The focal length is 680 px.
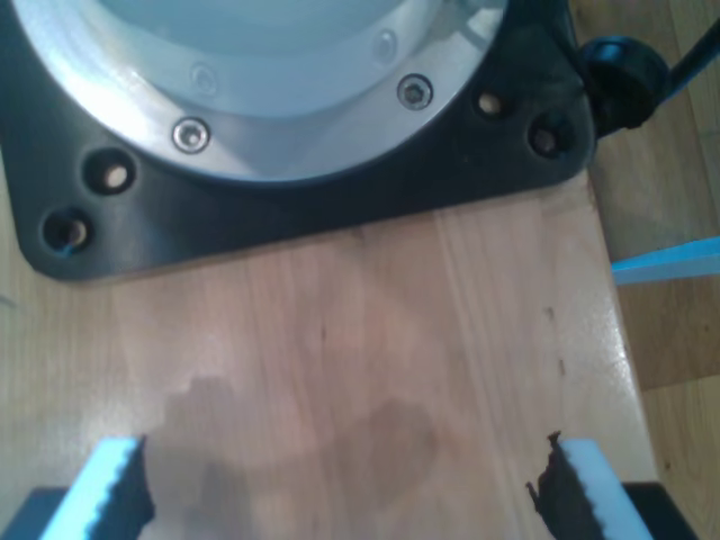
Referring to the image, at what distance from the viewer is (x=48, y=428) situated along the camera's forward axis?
0.559ft

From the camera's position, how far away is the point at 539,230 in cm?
18.1

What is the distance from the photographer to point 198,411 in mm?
173

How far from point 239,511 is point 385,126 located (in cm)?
10.1

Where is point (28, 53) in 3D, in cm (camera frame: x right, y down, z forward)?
(-8.1, -5.4, 16.8)

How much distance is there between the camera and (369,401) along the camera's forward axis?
17.6 cm

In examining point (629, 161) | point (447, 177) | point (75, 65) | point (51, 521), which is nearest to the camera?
point (51, 521)

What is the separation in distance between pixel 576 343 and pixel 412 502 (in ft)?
0.194

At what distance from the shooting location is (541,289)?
7.09 inches

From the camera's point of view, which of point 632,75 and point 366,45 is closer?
point 366,45

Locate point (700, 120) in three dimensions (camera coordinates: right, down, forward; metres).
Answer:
(0.503, -0.229, 1.028)

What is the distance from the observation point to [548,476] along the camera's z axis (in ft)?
0.417

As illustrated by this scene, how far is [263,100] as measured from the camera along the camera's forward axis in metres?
0.123

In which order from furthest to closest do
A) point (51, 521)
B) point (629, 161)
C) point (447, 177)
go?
point (629, 161)
point (447, 177)
point (51, 521)

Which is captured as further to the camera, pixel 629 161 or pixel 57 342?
pixel 629 161

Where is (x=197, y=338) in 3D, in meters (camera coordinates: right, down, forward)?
(-0.041, 0.016, 0.174)

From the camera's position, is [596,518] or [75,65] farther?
[75,65]

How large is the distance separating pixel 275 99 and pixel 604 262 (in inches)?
4.05

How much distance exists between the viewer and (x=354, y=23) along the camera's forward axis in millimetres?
97

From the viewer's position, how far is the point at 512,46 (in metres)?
0.162

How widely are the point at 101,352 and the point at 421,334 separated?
0.080 metres

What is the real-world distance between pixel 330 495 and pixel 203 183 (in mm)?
84
